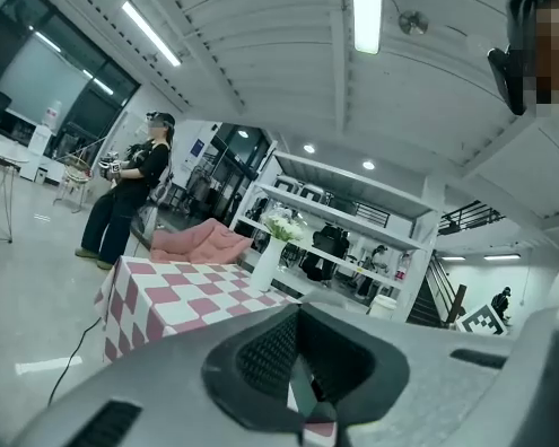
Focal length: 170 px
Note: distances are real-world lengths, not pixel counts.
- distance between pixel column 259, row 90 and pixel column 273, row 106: 0.38 m
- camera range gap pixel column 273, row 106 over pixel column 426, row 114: 1.26 m
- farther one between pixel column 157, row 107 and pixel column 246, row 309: Pixel column 157, row 107
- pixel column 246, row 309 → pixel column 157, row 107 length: 4.64 m
